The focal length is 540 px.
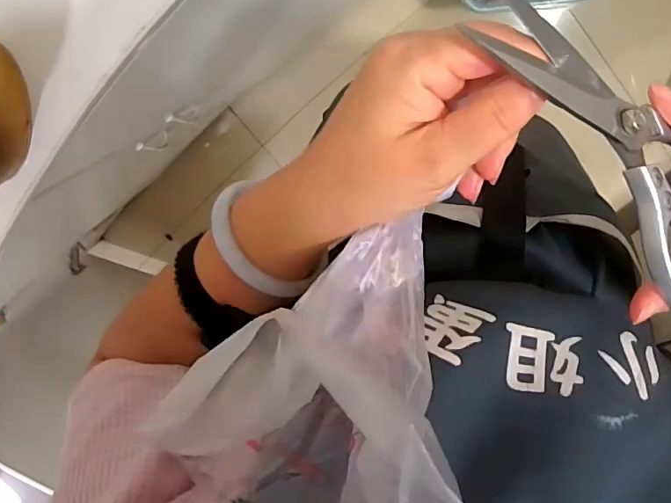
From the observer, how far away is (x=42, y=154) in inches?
18.55

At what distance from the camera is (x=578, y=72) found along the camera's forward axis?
18.1cm

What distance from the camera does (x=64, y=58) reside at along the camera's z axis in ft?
1.373

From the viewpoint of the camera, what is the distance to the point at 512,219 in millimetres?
355

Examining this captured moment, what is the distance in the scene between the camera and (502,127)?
0.181 m

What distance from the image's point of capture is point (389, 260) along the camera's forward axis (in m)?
0.231

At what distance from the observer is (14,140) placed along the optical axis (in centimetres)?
45.8
